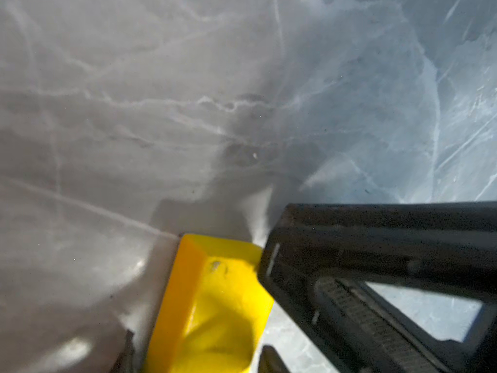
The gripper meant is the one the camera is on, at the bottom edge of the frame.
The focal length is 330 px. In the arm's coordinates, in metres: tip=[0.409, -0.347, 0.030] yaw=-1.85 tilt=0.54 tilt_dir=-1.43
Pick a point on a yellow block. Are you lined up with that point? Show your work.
Yellow block: at (215, 309)
Where the gripper would land: (201, 365)
Offset right in the picture: about 0.003 m
Offset up in the picture: about 0.019 m
Picture right, in the arm's axes = (cos(yaw), sin(yaw)) = (cos(-1.85), sin(-1.85)) = (-0.276, -0.961)
Picture up, in the arm's axes = (-sin(yaw), cos(yaw)) = (0.961, -0.276)
Move = offset right * picture right + offset up * picture up = 0.003 * (-0.276, -0.961) + 0.019 * (0.961, -0.276) = (0.017, -0.008) m
Goal = tip + move = (0.409, -0.347) + (0.017, -0.008) = (0.426, -0.355) m
Length of the move = sqrt(0.017^2 + (-0.008)^2) = 0.019 m
Lined up (within 0.02 m)? 0.019 < 0.02, so yes
